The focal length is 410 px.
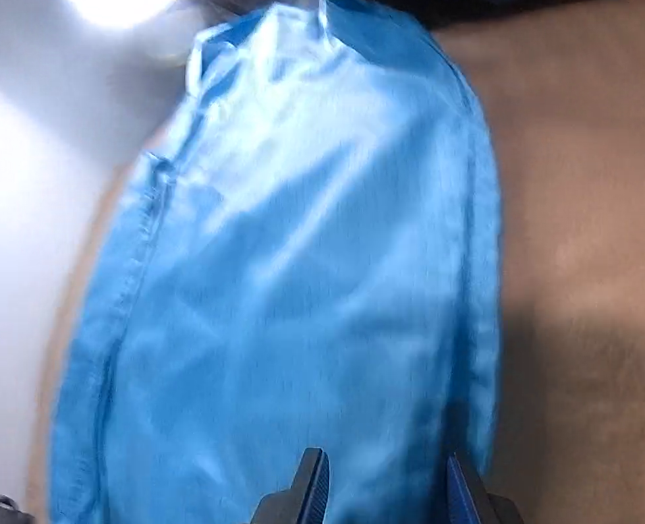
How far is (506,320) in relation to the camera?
0.574 ft

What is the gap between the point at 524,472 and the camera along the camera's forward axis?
13.5cm

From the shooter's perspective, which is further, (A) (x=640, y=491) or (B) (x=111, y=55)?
(B) (x=111, y=55)

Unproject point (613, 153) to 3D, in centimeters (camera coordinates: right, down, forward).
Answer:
(15.6, -7.1, 18.3)

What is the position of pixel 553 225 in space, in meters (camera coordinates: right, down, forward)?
(0.115, -0.023, 0.185)

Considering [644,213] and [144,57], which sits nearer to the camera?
[644,213]

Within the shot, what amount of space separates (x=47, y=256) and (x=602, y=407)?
31.30 inches

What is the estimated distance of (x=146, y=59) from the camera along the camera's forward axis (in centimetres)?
91.0

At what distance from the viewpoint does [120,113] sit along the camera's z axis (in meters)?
0.822

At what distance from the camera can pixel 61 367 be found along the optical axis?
0.509 metres

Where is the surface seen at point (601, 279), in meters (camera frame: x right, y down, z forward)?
(0.126, 0.002, 0.157)

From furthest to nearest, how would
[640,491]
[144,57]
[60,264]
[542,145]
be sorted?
1. [144,57]
2. [60,264]
3. [542,145]
4. [640,491]

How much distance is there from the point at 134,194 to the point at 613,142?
52.0 centimetres

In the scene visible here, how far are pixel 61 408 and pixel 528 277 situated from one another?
1.436ft

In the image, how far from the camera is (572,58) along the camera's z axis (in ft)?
0.769

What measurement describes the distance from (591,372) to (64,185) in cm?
85.0

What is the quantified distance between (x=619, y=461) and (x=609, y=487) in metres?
0.012

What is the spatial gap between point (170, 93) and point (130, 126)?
17.3cm

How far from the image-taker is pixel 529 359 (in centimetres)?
15.9

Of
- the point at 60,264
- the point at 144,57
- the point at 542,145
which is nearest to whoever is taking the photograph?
the point at 542,145

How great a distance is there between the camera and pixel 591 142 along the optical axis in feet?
0.638

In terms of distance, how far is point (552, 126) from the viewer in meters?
0.216

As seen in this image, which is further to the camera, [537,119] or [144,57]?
[144,57]
